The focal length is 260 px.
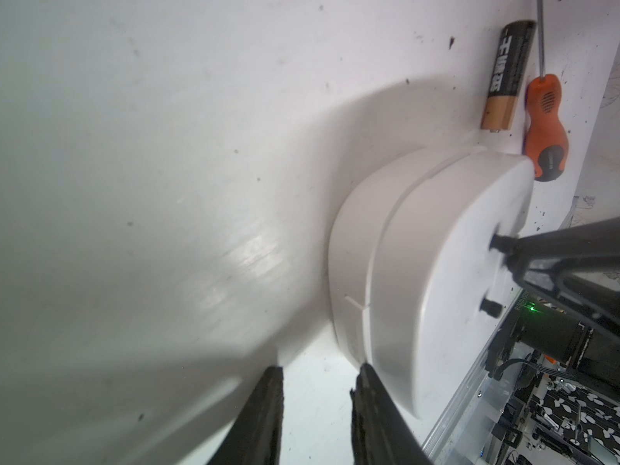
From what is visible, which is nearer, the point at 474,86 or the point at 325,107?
the point at 325,107

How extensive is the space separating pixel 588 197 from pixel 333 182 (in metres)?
0.73

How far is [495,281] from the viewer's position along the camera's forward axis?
0.354 feet

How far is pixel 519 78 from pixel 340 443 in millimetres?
207

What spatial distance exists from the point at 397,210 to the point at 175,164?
0.06 m

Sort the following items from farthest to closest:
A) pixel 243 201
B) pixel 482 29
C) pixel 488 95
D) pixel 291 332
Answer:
pixel 488 95
pixel 482 29
pixel 291 332
pixel 243 201

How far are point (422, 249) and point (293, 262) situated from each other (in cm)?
3.9

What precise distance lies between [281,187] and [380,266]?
3.6cm

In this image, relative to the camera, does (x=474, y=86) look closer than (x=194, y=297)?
No

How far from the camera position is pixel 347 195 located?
0.09 metres

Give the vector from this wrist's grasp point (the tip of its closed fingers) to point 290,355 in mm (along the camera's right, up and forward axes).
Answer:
(-11, 6, 4)

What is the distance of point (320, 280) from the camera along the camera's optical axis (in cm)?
9.6

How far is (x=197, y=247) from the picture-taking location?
6.4 centimetres

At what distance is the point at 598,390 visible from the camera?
30.5 centimetres

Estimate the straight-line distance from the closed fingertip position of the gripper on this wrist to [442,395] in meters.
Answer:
0.05

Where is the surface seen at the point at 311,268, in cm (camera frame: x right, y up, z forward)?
(0.1, -1.2, 9.1)

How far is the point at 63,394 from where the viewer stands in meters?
0.06

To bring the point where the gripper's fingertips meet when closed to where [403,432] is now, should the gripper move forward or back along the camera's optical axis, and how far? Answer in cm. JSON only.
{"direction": "back", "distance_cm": 3.3}

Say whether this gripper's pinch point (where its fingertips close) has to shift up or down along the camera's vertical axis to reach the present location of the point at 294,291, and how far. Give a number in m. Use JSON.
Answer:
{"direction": "up", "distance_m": 0.031}

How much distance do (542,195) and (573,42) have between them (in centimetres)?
15.4

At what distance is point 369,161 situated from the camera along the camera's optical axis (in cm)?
9.2

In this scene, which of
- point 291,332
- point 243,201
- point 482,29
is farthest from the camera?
point 482,29

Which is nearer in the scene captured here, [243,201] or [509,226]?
[243,201]

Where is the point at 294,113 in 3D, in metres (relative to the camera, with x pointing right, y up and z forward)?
(-0.004, 0.029, 0.068)

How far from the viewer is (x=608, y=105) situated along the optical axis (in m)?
0.45

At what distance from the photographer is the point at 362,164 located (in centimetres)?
9.0

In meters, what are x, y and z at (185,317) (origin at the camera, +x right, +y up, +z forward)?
(-0.032, -0.020, 0.069)
